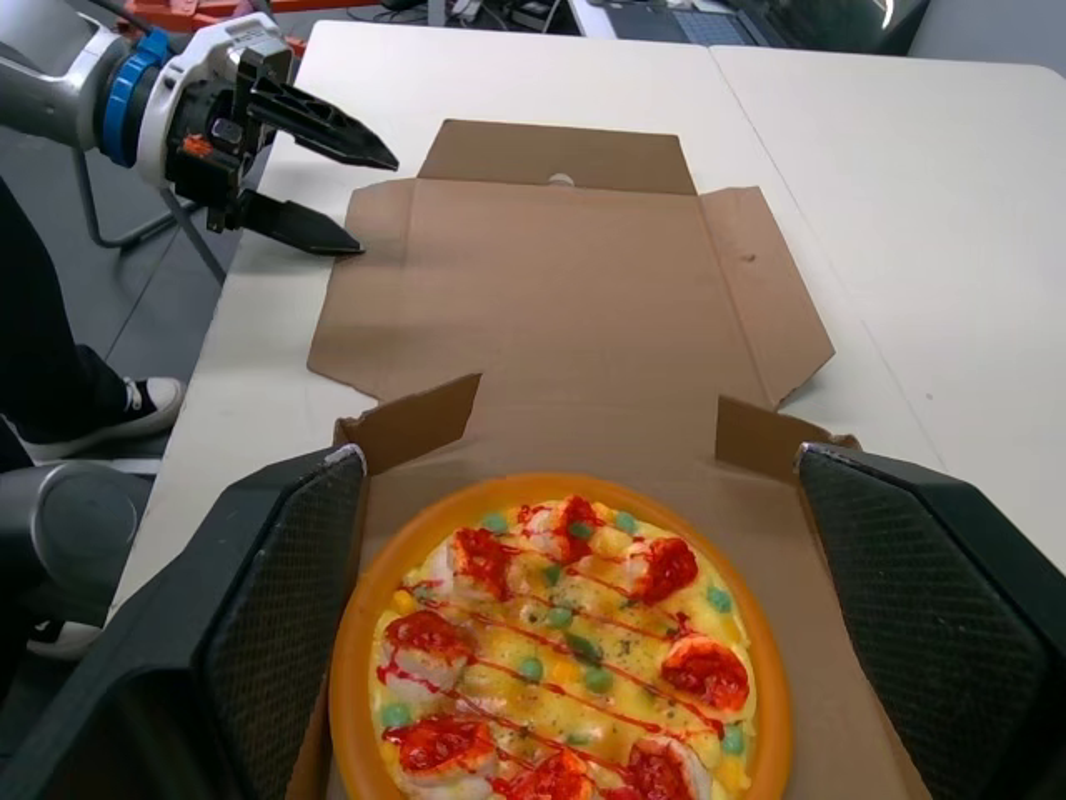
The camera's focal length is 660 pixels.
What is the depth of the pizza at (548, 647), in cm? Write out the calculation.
True size: about 14.3 cm
Opposite edges: (373, 647), (748, 647)
Size in pixels = 748 - 373 = 375 px
Distance = focal length * true size / size in pixels = 660 * 14.3 / 375 = 25.2 cm
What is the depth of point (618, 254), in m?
0.436
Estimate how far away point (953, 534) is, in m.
0.069
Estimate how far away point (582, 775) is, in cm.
21.3
